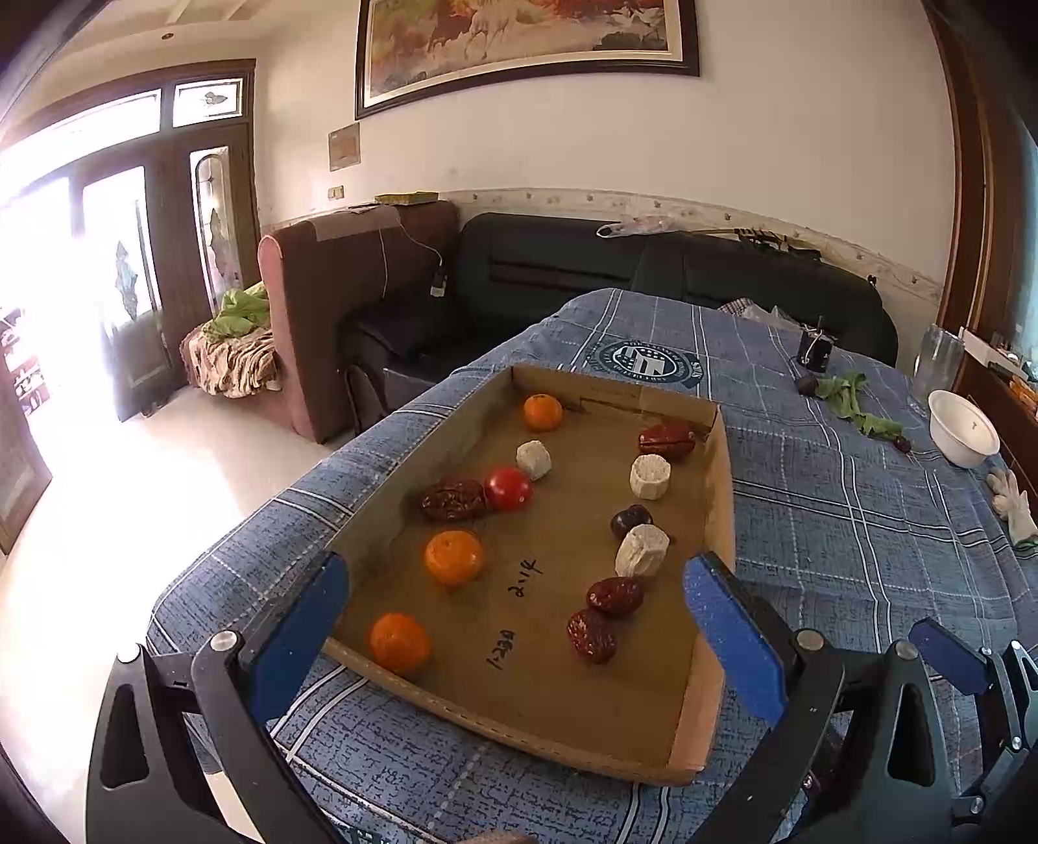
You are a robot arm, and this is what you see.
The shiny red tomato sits 253 mm from the camera.
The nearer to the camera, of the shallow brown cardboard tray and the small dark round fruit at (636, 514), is the shallow brown cardboard tray.
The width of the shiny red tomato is 29 mm.
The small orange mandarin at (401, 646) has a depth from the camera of 162 mm.
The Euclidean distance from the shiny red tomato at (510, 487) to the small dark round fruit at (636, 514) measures 81 mm.
